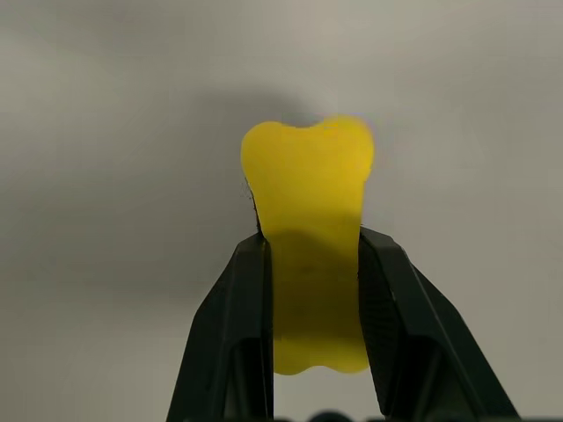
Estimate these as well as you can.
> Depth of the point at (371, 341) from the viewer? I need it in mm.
77 millimetres.
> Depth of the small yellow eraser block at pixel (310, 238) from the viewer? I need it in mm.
85 millimetres.
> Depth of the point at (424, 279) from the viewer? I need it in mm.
70 millimetres.
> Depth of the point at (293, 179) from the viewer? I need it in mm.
85 millimetres.
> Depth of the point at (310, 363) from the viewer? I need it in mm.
87 millimetres.
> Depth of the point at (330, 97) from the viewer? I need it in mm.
132 millimetres.
